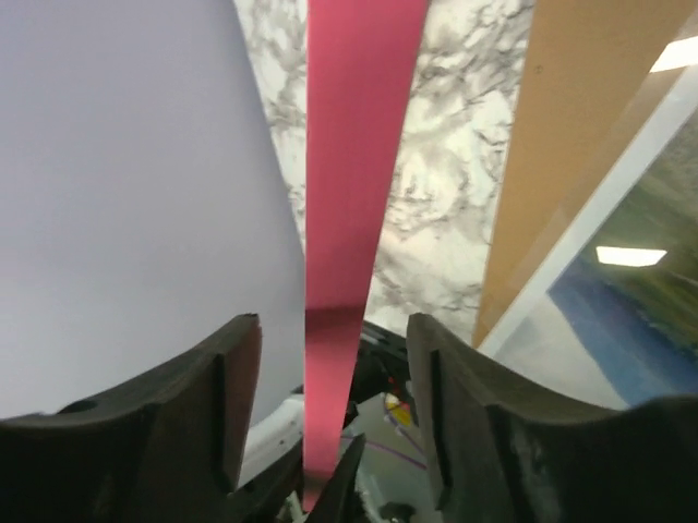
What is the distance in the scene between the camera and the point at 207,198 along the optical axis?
81.0cm

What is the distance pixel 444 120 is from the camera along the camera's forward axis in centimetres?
38.7

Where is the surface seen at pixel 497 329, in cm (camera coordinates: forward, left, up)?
(40.3, -13.8, -6.2)

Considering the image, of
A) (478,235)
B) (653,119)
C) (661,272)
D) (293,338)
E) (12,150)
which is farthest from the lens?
(293,338)

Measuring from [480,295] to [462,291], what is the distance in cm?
3.2

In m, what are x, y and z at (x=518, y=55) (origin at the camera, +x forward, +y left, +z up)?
(0.299, -0.117, 0.147)

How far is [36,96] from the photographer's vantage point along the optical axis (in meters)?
0.683

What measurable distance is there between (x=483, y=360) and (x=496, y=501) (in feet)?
0.113

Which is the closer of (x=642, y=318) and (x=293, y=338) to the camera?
(x=642, y=318)

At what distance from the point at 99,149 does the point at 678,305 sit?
817 millimetres

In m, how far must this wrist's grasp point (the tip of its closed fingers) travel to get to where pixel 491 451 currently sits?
0.091

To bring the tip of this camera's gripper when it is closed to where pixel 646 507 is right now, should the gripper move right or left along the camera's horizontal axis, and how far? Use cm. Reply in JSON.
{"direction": "right", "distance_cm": 3.1}

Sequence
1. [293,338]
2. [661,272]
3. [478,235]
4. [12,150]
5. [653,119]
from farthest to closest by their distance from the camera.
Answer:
[293,338] → [12,150] → [478,235] → [661,272] → [653,119]

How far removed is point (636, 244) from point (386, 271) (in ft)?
1.120

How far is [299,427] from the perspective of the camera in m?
0.547

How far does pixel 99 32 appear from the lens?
2.342 feet

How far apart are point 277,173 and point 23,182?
425mm

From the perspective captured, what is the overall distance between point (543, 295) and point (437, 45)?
228 mm

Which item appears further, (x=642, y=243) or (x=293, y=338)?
(x=293, y=338)

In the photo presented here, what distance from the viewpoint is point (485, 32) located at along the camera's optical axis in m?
0.316

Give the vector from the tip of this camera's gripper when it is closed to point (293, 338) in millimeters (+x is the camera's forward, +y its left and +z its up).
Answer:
(763, 117, -139)

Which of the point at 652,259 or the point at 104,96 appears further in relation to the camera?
the point at 104,96

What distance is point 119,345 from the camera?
0.765m

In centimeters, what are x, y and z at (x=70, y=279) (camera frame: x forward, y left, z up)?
(72.3, 48.1, -2.7)

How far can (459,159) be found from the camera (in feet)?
1.267

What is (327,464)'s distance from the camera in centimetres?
26.7

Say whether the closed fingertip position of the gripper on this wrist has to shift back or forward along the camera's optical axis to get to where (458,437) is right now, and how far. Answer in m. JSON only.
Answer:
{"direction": "back", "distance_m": 0.067}
